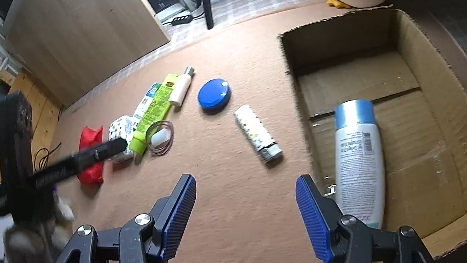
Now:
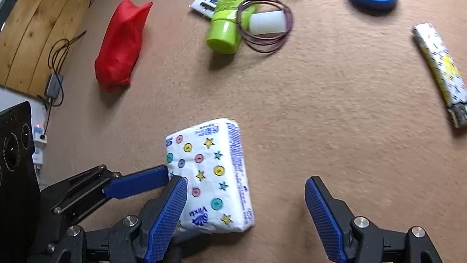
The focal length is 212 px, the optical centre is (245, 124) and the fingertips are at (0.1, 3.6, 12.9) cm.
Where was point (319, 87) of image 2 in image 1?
[187, 167]
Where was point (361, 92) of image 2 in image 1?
[207, 164]
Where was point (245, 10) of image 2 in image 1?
[149, 133]
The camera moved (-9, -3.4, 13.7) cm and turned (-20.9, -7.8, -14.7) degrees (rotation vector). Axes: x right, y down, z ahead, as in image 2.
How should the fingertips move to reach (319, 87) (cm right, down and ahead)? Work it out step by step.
Same point in image 1: (187, 167)
Lens distortion: too large to triangulate
Depth by eye ≈ 14.1 cm
Right of the camera ≈ 5.2 cm
Down from the camera ≈ -2.6 cm
From the fingertips = (right, down, depth) − fingertips = (5.2, -2.6, 14.1) − (0.1, 3.6, 12.9) = (5.1, -6.2, 1.2) cm
Is that point where the fingertips would close? no
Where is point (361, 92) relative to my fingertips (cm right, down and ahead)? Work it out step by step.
Same point in image 1: (207, 164)
Lens distortion: too large to triangulate
Depth by eye ≈ 12.7 cm
Right of the camera ≈ 7.9 cm
Down from the camera ≈ -2.1 cm
From the fingertips = (right, down, depth) − fingertips = (7.9, -2.1, 12.7) − (0.1, 3.6, 12.9) = (7.8, -5.7, -0.2) cm
Is that point where the fingertips would close? no
